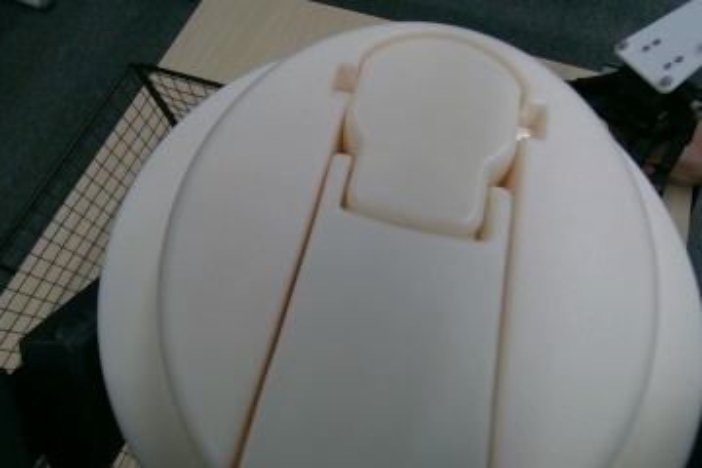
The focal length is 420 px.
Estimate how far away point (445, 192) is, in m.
0.066
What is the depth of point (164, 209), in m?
0.077
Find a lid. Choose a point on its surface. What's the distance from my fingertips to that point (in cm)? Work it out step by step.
Where the fingertips would meet: at (371, 262), depth ≈ 11.4 cm
Lid: at (410, 254), depth ≈ 6.2 cm
Forward = object depth − fingertip depth = 6.2 − 11.4 = -5.2 cm
Right of the fingertips ≈ 0.1 cm
Down from the fingertips ≈ -0.5 cm
Total distance = √(forward² + right² + down²) = √((-5.2)² + 0.1² + (-0.5)²) = 5.2 cm
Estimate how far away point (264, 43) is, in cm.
52.0
